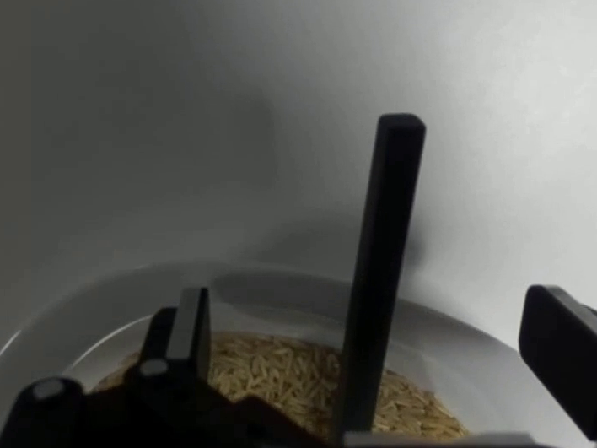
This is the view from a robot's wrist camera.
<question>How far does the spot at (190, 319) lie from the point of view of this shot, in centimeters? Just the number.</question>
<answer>13.4</answer>
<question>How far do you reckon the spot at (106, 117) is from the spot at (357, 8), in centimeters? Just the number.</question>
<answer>8.4</answer>
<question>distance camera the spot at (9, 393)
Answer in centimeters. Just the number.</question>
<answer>19.6</answer>
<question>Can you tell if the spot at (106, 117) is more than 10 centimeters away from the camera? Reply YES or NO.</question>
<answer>YES</answer>
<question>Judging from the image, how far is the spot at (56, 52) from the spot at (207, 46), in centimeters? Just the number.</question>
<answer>4.6</answer>
